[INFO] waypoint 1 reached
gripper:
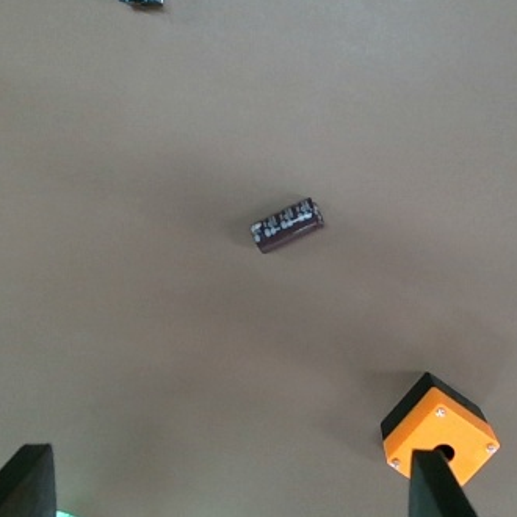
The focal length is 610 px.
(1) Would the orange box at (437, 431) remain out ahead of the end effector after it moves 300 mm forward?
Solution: yes
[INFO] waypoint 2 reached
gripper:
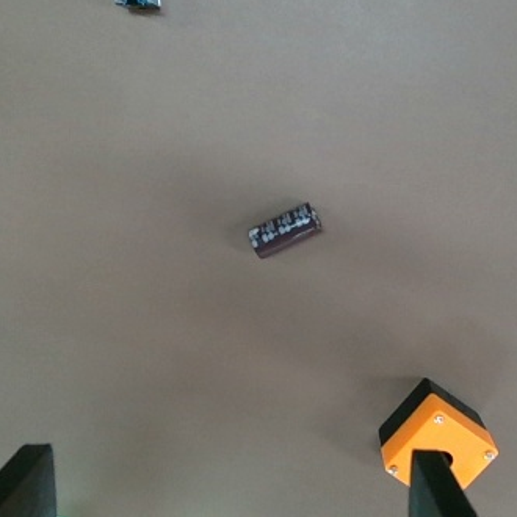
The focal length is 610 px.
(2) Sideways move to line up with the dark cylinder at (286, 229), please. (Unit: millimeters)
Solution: right by 21 mm
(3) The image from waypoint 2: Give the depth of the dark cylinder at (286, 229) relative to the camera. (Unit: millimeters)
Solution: 537 mm
